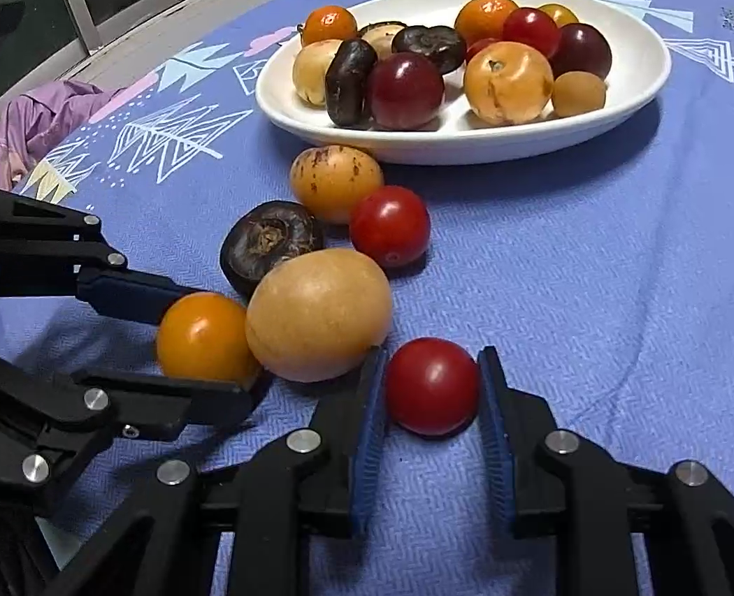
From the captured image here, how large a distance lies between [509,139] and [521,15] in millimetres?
93

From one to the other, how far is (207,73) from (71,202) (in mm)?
201

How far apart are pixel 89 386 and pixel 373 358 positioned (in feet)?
0.27

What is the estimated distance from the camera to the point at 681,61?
8.71 inches

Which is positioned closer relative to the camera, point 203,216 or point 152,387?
point 152,387

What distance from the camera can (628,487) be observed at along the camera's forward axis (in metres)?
0.07

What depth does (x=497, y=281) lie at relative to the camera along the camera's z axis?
0.15 meters

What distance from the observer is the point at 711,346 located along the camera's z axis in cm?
11.0

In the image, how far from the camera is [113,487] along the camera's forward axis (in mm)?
131

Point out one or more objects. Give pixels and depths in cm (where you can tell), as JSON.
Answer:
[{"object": "purple cloth", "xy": [42, 117]}, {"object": "small red fruit", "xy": [432, 386], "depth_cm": 11.0}]

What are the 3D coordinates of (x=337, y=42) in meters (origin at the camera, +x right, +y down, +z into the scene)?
(-0.023, -0.153, 0.226)

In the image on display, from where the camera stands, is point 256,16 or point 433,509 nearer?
point 433,509

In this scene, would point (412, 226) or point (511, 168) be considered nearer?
point (412, 226)

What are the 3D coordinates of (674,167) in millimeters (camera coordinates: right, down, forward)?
(147, -61, 162)

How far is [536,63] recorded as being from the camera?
164mm

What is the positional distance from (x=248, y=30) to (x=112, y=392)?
0.51m

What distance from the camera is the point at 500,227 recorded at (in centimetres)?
16.6

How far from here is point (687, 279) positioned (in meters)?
0.13
